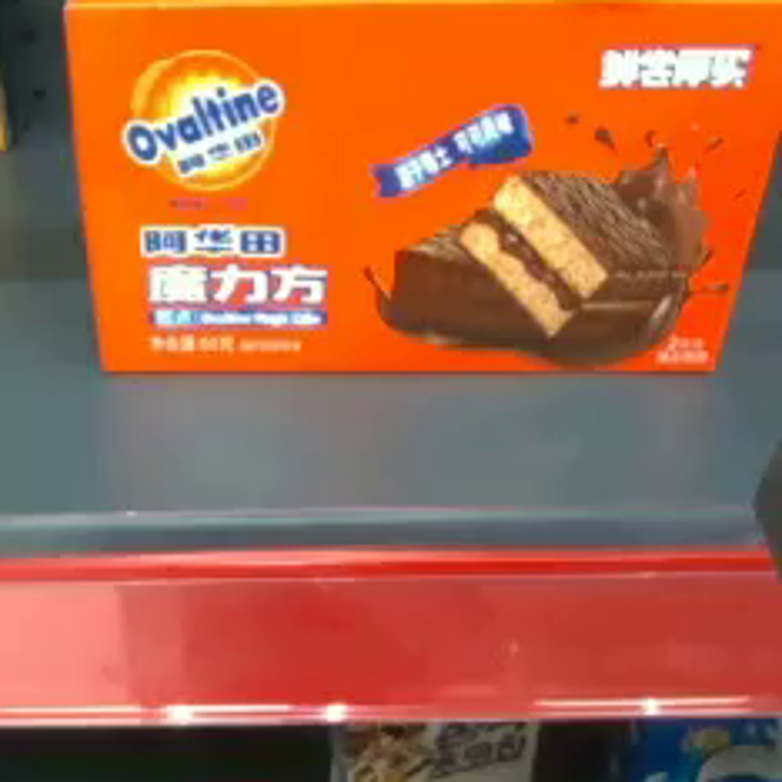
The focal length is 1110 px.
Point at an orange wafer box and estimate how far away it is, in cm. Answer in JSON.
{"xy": [432, 165], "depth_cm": 26.9}
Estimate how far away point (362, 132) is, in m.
0.264
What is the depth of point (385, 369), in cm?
30.4
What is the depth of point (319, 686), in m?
0.257
